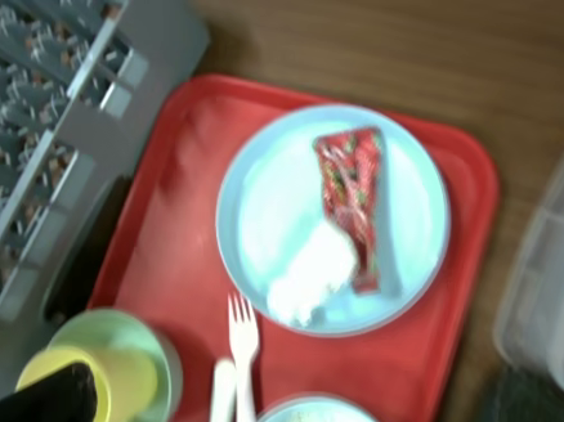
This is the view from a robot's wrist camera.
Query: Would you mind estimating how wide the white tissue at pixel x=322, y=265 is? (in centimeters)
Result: 4.3
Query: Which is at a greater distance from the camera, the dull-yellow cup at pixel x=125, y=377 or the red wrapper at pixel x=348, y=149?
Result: red wrapper
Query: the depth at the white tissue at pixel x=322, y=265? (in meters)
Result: 0.323
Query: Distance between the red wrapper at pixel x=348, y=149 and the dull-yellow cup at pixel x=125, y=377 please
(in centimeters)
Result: 24.3
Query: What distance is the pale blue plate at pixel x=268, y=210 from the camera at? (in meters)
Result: 0.361
